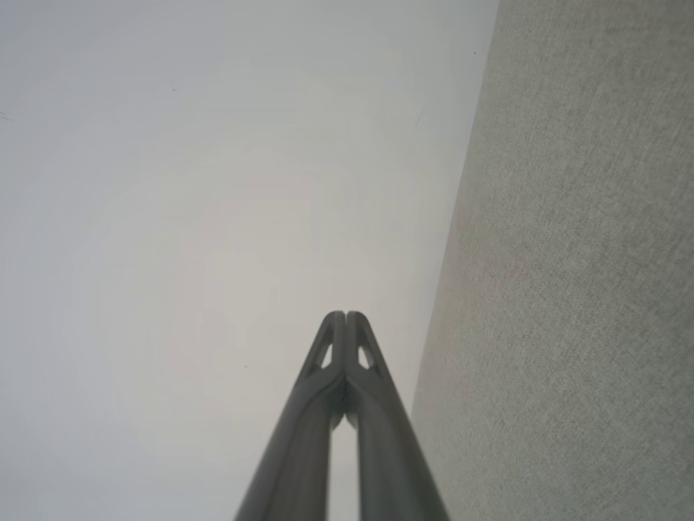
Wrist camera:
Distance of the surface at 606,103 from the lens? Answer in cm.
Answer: around 16.1 centimetres
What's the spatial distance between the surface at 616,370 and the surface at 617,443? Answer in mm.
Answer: around 32 millimetres
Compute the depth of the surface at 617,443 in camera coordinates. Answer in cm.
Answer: around 15.3 centimetres
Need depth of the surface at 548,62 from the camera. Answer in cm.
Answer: around 20.6 centimetres
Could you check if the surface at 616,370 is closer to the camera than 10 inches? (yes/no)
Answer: yes
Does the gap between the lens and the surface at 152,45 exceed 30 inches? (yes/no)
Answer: no
